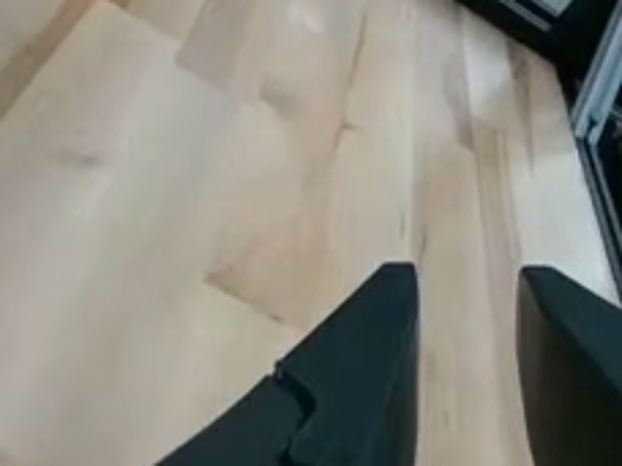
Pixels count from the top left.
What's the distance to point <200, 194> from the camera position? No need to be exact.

36 cm

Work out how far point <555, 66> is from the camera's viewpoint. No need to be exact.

71 cm

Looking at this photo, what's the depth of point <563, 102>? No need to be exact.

68 cm

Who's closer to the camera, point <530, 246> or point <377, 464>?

point <377, 464>

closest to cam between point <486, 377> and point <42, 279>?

point <42, 279>

